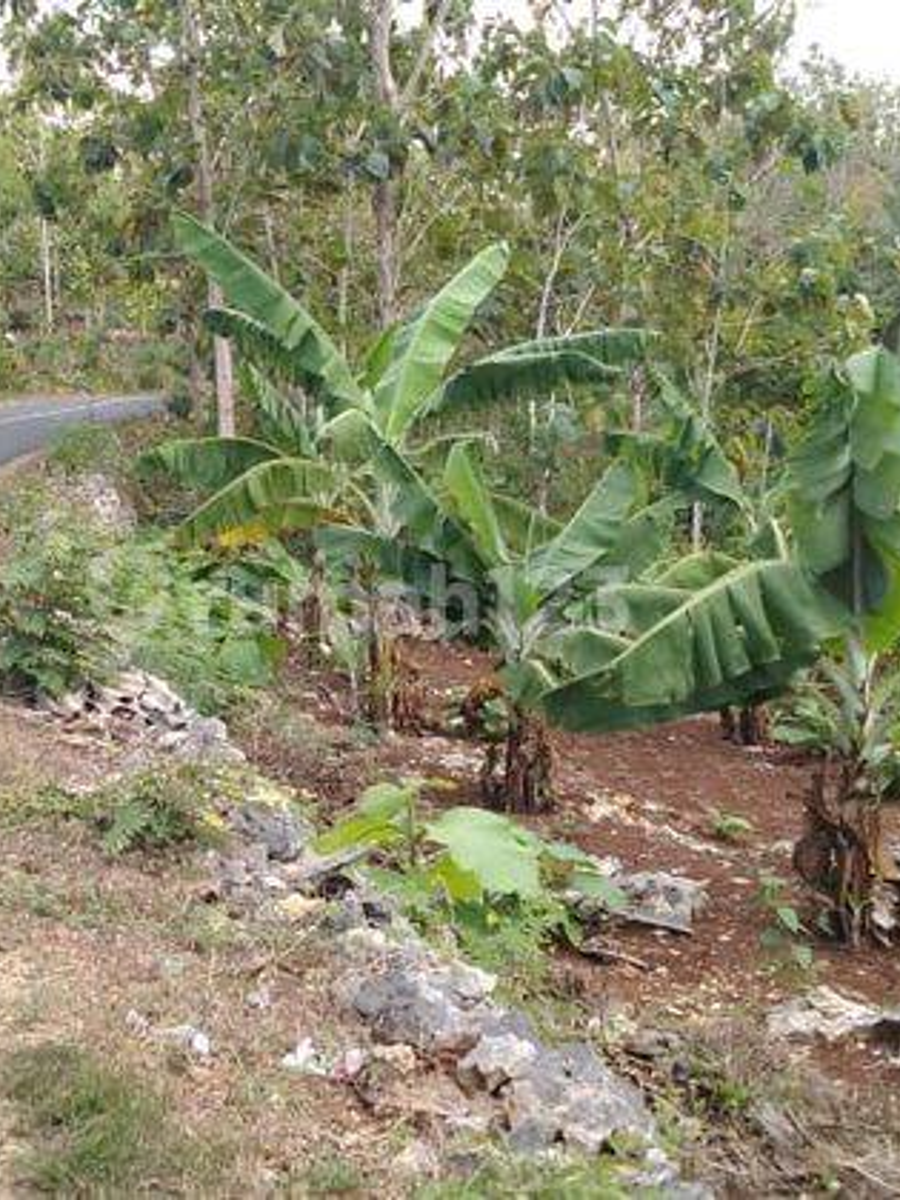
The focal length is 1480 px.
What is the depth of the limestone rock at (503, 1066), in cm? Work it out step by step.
Endpoints: (457, 1062), (535, 1062)
True span ~ 24.0 cm
Span in the image = 535 - 457 = 78 px
Distance = focal length * true span / span in the image = 1480 * 24.0 / 78 = 455.4 cm
